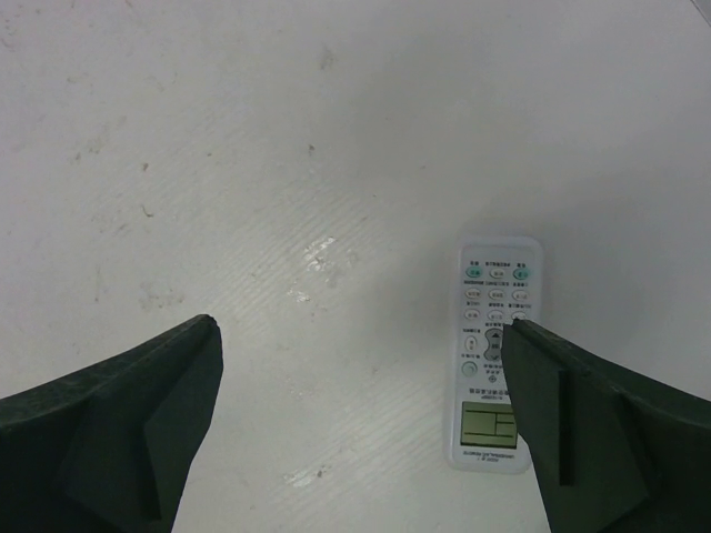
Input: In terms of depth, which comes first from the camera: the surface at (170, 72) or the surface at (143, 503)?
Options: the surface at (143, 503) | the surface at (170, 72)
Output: the surface at (143, 503)
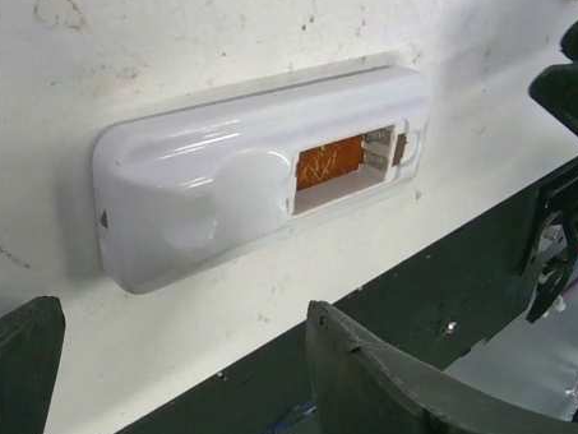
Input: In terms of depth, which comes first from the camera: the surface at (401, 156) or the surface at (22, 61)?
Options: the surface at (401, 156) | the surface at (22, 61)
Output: the surface at (22, 61)
